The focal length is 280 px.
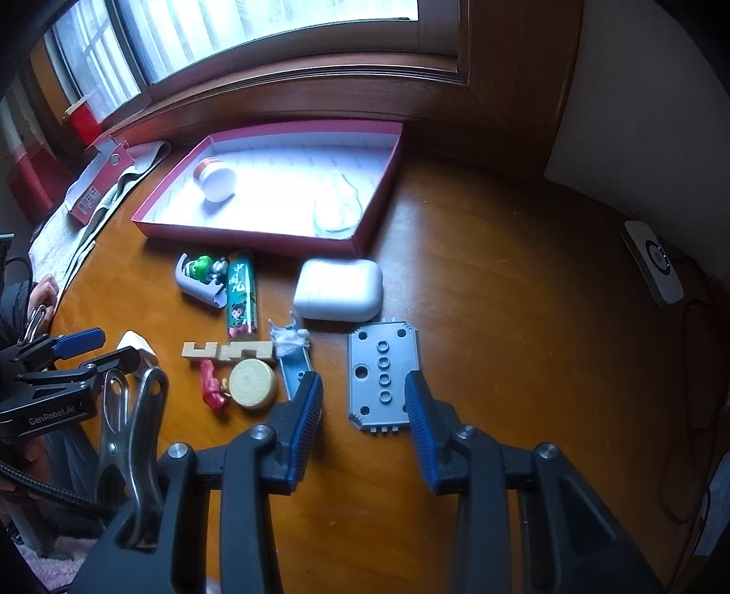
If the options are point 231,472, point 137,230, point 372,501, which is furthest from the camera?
point 137,230

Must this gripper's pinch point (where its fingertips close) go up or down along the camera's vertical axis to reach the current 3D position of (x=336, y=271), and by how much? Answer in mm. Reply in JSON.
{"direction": "up", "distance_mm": 58}

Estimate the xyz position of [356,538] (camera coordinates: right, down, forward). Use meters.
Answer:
(-0.005, 0.129, 0.117)

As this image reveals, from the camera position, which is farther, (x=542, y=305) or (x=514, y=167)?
(x=514, y=167)

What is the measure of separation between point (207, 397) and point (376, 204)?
0.176 meters

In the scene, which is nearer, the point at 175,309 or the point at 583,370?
the point at 583,370

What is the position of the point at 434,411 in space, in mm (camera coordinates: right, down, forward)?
(23, 36, 90)

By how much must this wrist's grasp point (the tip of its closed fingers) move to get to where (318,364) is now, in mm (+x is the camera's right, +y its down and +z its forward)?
(-30, -1, 40)

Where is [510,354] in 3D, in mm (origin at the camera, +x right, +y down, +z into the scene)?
(91, 30, 159)

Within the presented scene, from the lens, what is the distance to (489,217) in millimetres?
212

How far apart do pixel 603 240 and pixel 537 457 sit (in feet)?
0.797

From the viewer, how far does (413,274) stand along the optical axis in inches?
7.60

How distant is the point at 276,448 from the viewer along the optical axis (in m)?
0.074

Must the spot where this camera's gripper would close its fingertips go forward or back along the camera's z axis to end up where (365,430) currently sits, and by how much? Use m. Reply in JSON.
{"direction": "forward", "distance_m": 0.019}

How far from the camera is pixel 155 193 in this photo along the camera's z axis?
0.249 metres

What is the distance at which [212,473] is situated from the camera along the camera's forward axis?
0.062 meters

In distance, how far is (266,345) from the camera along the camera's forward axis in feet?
0.543

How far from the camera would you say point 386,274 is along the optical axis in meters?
0.195

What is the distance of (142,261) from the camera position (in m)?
0.238

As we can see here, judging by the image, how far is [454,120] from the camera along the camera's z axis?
0.702ft

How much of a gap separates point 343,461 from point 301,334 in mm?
78

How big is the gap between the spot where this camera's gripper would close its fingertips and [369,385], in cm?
2.5

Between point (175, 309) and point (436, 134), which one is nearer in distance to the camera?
point (175, 309)

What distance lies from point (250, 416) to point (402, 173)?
0.240m

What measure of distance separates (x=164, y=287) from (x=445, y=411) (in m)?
0.256

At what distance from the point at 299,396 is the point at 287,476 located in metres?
0.038

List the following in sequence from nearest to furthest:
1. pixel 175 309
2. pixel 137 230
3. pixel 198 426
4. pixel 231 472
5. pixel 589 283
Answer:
pixel 231 472
pixel 198 426
pixel 589 283
pixel 175 309
pixel 137 230
